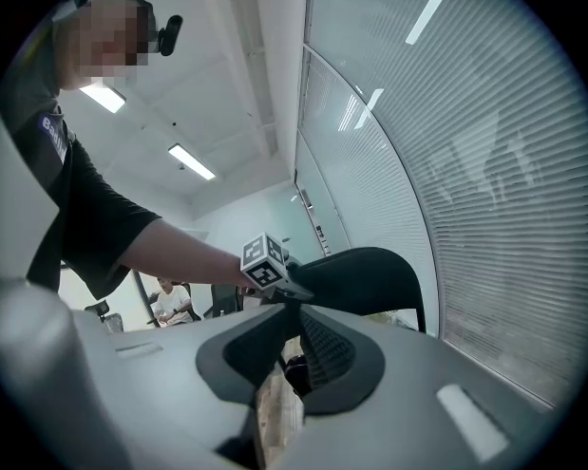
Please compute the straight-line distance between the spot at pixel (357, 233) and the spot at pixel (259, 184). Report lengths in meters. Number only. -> 3.083
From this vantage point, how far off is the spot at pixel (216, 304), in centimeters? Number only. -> 154.7
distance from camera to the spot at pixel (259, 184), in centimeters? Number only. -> 370.6
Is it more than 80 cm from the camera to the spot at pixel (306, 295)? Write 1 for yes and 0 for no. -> 0
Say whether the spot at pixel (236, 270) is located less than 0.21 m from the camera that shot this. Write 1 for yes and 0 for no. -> 0
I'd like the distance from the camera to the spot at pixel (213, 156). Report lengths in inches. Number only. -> 110.1
